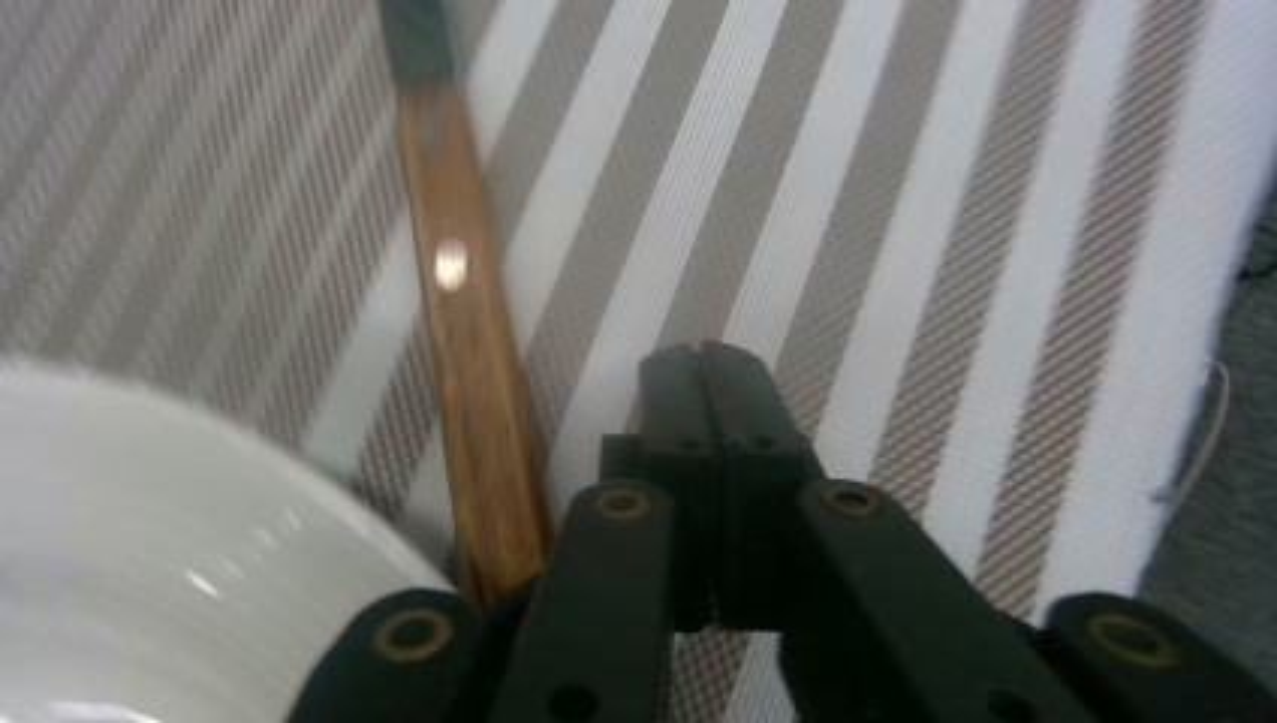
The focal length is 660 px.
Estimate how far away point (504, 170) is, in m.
0.13
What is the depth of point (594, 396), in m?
0.12
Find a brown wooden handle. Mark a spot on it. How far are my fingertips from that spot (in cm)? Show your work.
Where the fingertips would meet: at (689, 399), depth ≈ 11.2 cm
Brown wooden handle: at (480, 390), depth ≈ 11.8 cm
Forward = object depth − fingertip depth = 11.8 − 11.2 = 0.6 cm
Right of the fingertips ≈ -3.7 cm
Down from the fingertips ≈ -0.1 cm
Total distance = √(forward² + right² + down²) = √(0.6² + (-3.7)² + (-0.1)²) = 3.7 cm
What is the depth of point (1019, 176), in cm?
12.4
